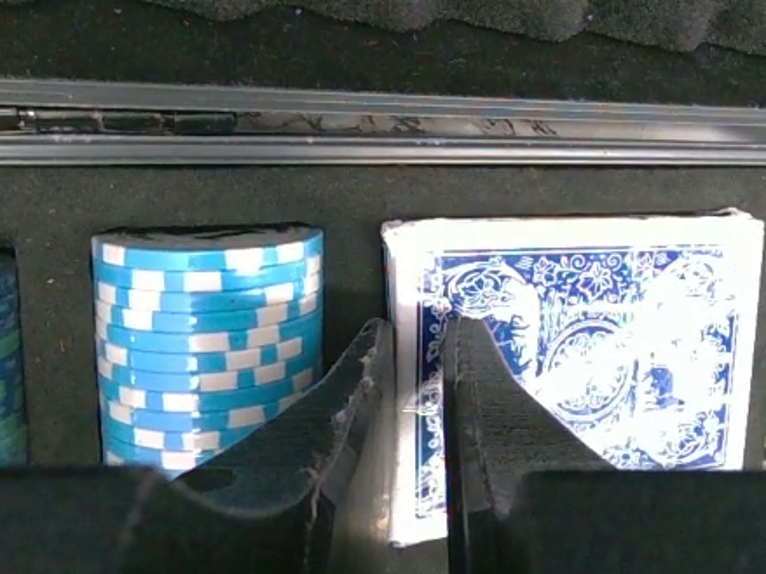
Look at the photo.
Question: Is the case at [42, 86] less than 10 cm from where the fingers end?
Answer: yes

